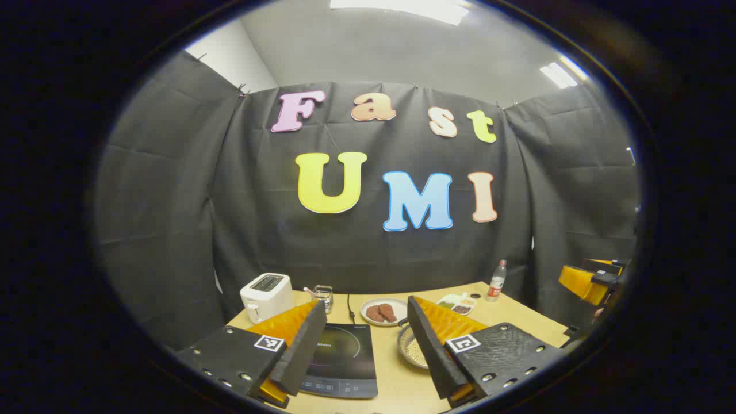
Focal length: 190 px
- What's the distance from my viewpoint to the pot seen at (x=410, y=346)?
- ~43.6 cm
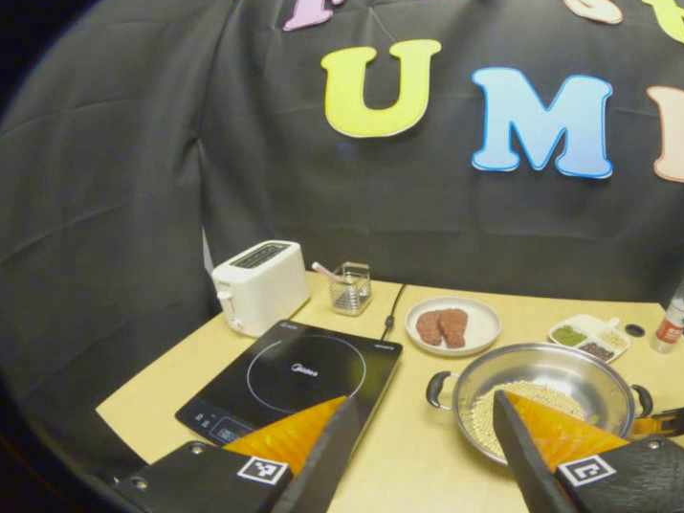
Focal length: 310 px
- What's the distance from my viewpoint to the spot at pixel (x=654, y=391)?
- ~29.1 cm
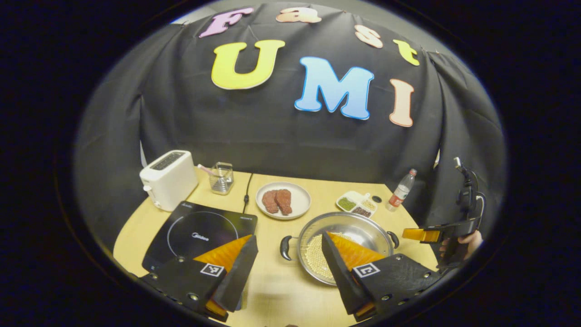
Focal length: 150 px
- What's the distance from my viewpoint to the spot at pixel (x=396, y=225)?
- ~46.5 cm
